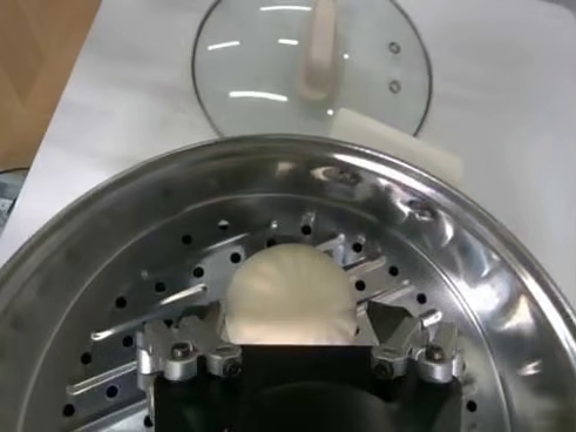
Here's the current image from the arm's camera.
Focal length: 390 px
The camera sees the spot at (402,412) at a depth of 13.2 cm.
The spot at (293,371) appears at a camera distance of 15.1 cm.
In the depth comparison of the spot at (22,119) and the spot at (442,243), the closer one is the spot at (442,243).
The distance from the camera to the spot at (164,265) is 25.2 cm.
From the lens, the spot at (299,335) is about 22.6 cm away.
